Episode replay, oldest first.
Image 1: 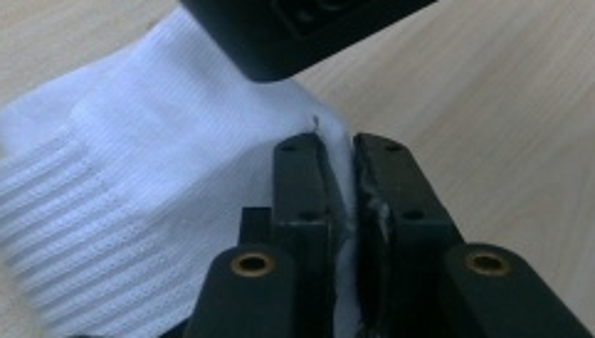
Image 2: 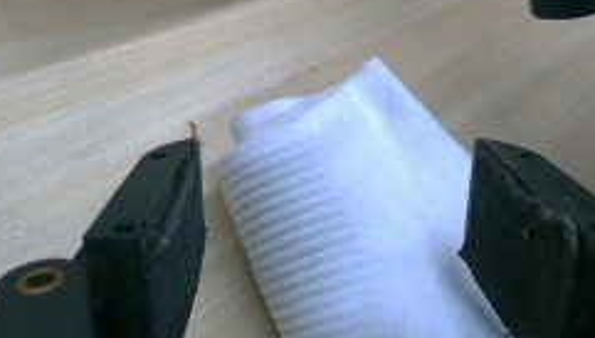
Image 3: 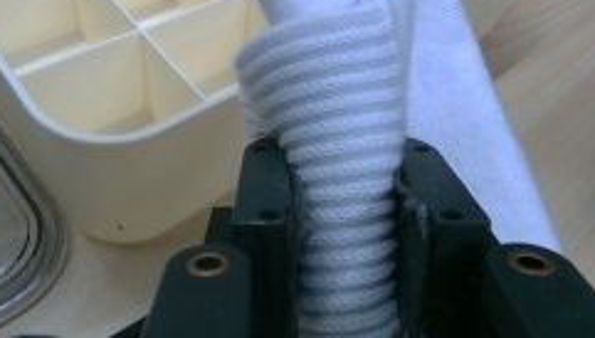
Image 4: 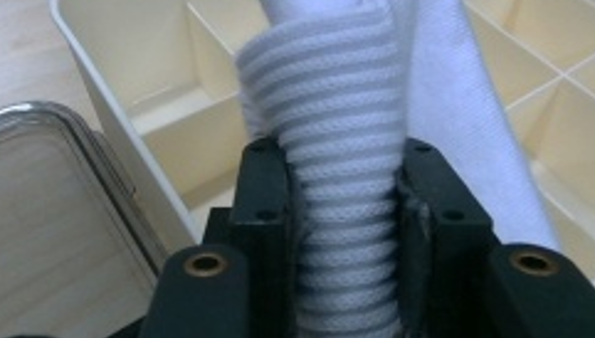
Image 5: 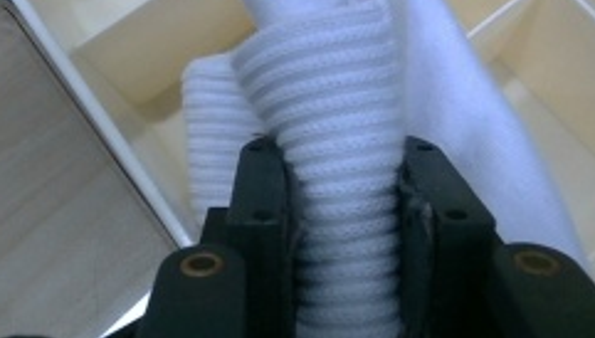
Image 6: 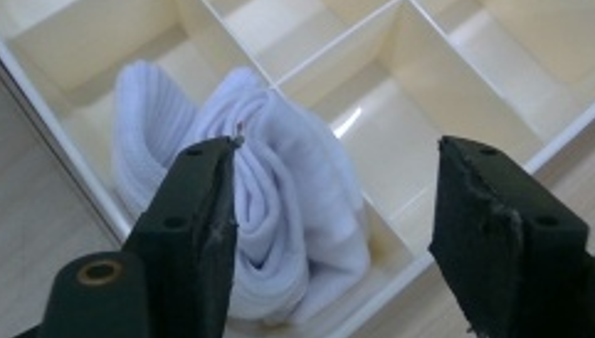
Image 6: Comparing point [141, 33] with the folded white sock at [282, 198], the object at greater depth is point [141, 33].
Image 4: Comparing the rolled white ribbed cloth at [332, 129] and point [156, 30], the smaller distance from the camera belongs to the rolled white ribbed cloth at [332, 129].
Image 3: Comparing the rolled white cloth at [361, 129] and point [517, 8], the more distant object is point [517, 8].
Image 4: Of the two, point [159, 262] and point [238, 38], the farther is point [238, 38].
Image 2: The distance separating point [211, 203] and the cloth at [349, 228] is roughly 5 centimeters.
